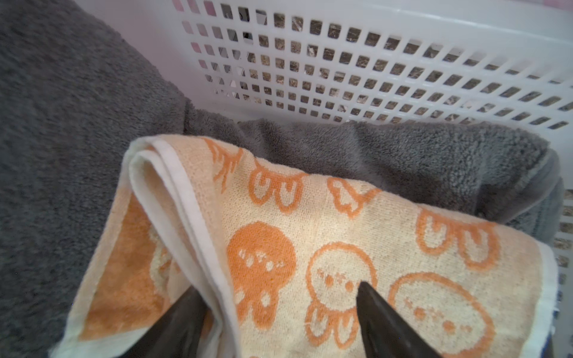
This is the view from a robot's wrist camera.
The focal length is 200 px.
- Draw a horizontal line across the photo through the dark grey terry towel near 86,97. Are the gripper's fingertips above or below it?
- Below
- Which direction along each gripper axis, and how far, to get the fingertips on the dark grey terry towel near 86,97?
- 8.1 cm left, 7.8 cm up and 3.1 cm forward
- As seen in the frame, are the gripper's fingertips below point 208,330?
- No
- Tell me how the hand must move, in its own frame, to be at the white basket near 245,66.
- 2.2 cm left, 9.0 cm up and 10.2 cm forward
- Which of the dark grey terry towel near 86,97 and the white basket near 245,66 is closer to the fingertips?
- The dark grey terry towel
